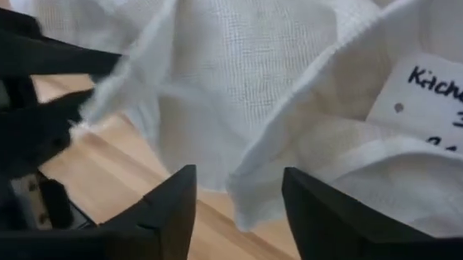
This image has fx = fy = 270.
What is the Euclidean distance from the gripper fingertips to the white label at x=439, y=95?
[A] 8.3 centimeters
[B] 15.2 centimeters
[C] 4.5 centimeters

A

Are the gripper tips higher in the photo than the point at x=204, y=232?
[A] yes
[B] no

A

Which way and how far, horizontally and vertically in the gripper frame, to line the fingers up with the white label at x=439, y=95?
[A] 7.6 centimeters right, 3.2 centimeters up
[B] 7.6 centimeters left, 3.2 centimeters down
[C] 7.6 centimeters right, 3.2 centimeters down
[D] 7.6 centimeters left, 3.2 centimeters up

A

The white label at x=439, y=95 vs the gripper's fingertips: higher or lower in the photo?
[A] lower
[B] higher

B

